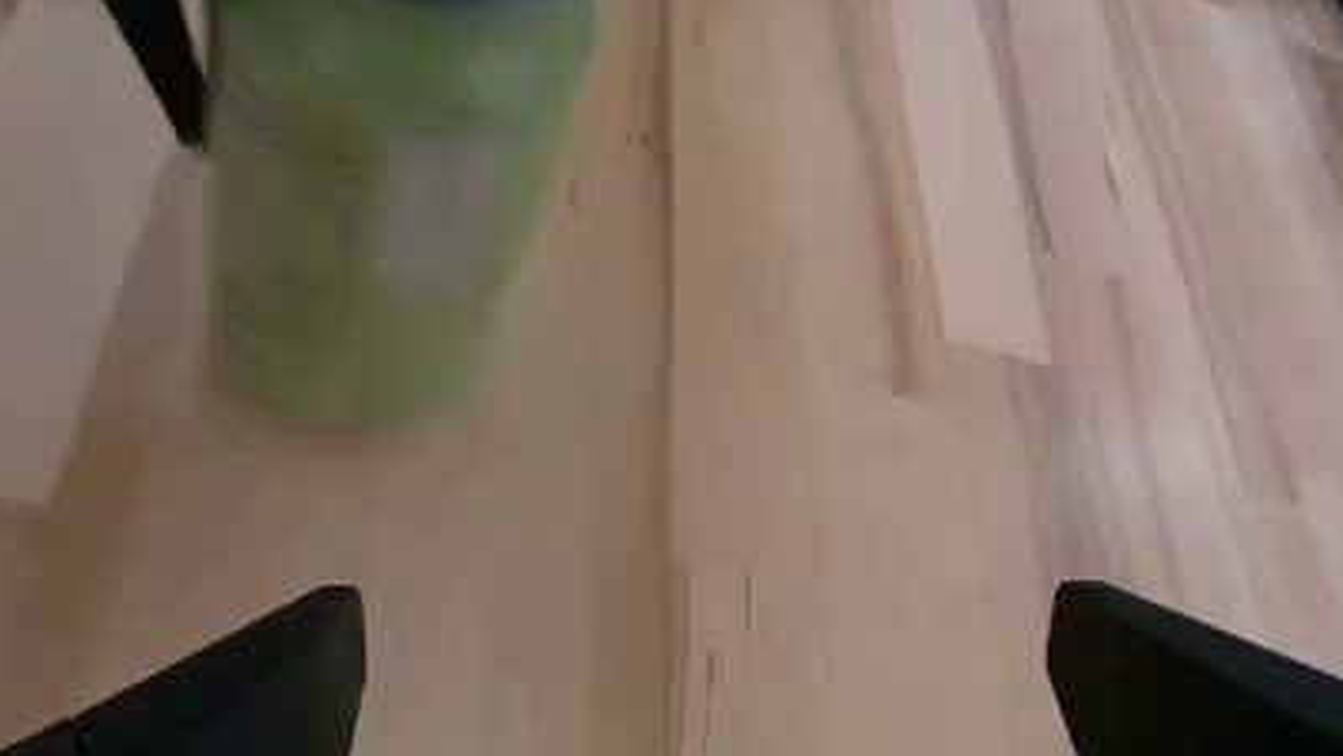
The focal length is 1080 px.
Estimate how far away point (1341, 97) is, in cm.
51.8
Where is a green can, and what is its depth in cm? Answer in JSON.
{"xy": [402, 34], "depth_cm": 15.3}
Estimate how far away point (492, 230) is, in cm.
19.6
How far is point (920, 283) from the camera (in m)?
0.347
